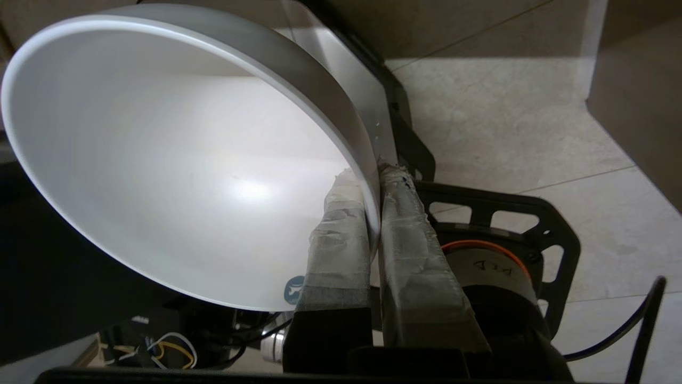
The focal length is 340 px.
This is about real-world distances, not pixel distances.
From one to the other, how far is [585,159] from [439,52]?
0.35 metres

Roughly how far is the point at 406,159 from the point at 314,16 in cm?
23.1

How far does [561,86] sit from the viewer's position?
0.60m

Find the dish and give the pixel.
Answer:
(176, 159)

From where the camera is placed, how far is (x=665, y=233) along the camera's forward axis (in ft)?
2.27

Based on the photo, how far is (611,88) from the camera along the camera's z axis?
0.47 m

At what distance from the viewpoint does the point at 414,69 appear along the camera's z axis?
25.71 inches

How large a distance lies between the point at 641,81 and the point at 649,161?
0.10m

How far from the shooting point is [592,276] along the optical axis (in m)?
0.78

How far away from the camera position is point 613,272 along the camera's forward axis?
765mm

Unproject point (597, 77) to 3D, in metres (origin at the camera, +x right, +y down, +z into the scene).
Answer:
(0.388, -0.178, 0.517)

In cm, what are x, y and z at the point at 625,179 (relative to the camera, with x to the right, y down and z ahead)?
(54.8, -2.8, 65.8)

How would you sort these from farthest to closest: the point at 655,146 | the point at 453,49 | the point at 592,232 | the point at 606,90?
the point at 592,232 > the point at 453,49 > the point at 606,90 > the point at 655,146

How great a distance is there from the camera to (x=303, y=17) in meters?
0.42

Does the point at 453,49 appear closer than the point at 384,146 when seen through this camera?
No

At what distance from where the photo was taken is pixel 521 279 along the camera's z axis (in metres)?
0.25

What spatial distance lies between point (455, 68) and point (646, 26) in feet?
0.92

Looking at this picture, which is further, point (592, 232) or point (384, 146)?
point (592, 232)
